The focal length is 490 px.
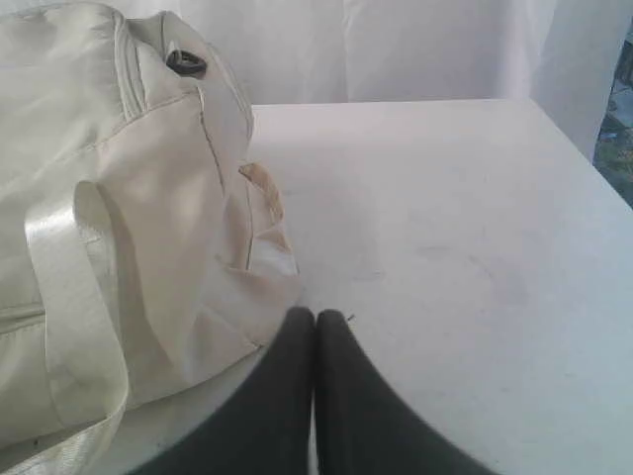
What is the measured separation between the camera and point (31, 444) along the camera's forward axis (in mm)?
273

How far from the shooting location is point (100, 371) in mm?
245

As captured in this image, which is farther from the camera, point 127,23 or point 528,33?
point 528,33

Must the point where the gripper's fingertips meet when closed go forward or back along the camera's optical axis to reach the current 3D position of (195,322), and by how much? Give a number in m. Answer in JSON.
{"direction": "forward", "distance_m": 0.155}

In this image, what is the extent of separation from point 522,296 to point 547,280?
0.030 metres

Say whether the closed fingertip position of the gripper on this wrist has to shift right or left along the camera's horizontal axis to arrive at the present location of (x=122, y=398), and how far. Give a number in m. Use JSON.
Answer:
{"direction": "left", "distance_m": 0.099}

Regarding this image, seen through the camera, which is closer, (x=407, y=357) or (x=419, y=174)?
(x=407, y=357)

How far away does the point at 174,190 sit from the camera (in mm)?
277

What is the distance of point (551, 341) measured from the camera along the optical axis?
1.117ft

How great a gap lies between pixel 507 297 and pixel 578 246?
97mm

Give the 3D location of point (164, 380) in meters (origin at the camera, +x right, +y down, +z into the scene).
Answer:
(-0.079, 0.086, 0.256)

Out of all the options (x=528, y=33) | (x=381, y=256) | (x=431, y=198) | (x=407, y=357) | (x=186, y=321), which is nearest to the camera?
(x=186, y=321)

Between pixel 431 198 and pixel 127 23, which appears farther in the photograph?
pixel 431 198

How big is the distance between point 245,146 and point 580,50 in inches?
25.11

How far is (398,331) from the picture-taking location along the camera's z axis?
35.6cm

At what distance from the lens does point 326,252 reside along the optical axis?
43.6 centimetres

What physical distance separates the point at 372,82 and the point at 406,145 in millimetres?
213

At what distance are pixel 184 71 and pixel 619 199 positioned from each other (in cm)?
42.0

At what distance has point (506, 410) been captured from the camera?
0.980 feet

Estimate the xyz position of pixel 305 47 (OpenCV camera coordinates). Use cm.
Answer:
(-1.6, -25.9, 74.8)

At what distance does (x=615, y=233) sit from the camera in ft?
1.431

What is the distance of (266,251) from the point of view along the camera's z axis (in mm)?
362

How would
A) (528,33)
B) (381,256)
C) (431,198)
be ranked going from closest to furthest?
(381,256) < (431,198) < (528,33)

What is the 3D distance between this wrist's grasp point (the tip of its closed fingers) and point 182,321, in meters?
0.164

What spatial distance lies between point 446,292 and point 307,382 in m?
0.319

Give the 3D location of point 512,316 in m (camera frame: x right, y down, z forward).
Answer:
(0.145, 0.073, 0.361)

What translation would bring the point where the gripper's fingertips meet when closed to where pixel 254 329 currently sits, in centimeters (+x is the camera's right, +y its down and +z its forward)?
(-3.8, 4.0, 19.3)
